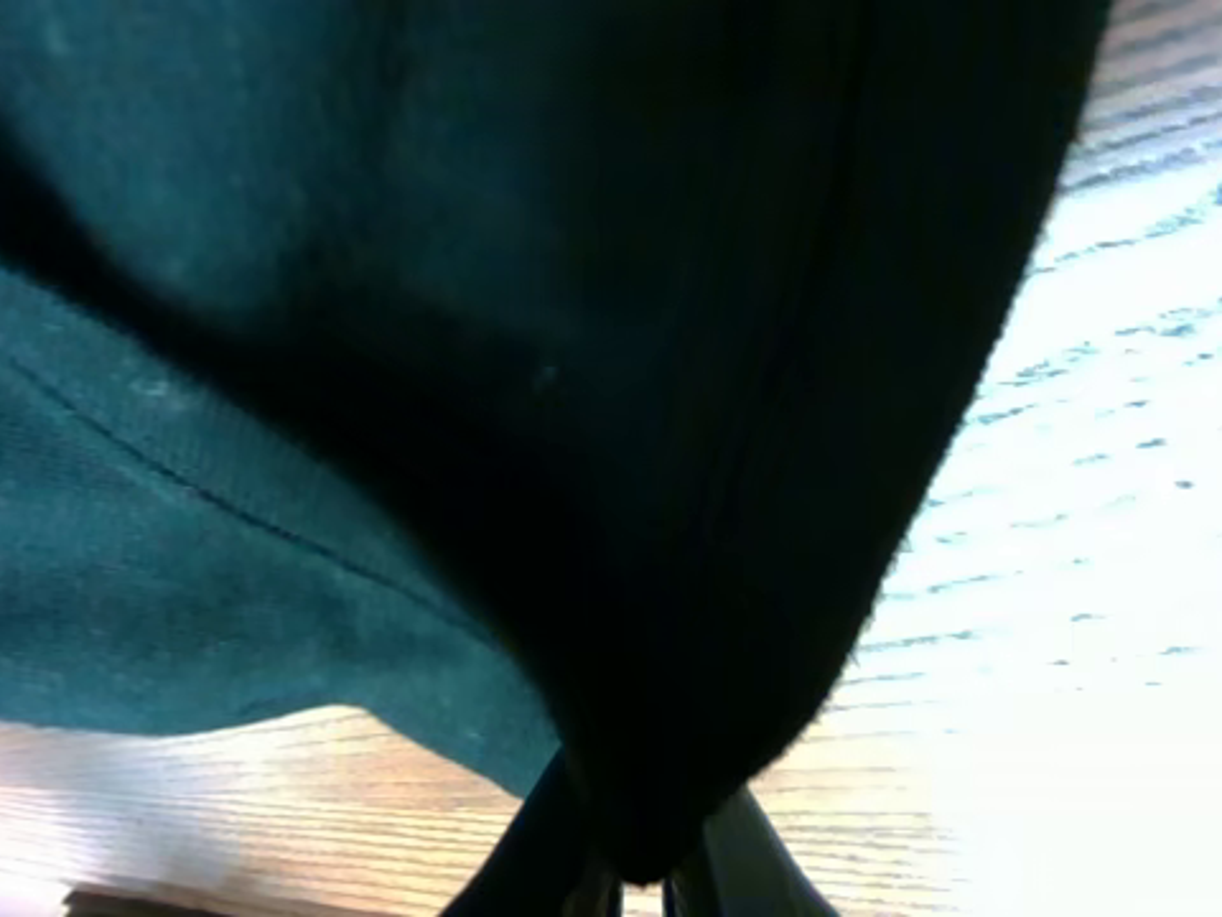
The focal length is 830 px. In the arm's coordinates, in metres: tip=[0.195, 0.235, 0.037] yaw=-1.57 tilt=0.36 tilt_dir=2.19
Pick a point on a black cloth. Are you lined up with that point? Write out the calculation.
Black cloth: at (418, 329)
Spot straight below the gripper: (723, 516)
Error right in the image: about -0.050 m
Error up in the image: about 0.024 m
Image right, in the arm's axes = (cos(yaw), sin(yaw)) = (cos(-1.57), sin(-1.57)) = (0.001, -1.000)
Image up, in the arm's axes = (-sin(yaw), cos(yaw)) = (1.000, 0.001)
Move = error right * image right + error up * image up = -0.050 * (0.001, -1.000) + 0.024 * (1.000, 0.001) = (0.024, 0.050) m
Target = tip + move = (0.195, 0.235) + (0.024, 0.050) = (0.219, 0.285) m
Distance to move = sqrt(0.024^2 + 0.050^2) = 0.055 m
Lined up (within 0.02 m)? 0.055 >= 0.02, so no
